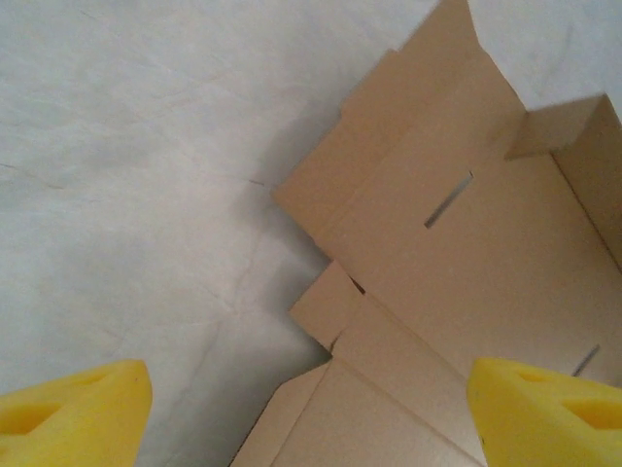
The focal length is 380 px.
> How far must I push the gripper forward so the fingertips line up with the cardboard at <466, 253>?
13.2 cm.
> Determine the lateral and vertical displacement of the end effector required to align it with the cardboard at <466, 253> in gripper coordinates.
Right 9.7 cm, down 3.8 cm.
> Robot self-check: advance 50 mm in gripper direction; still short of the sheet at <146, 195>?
Yes.
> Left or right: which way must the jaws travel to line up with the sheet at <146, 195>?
Left.
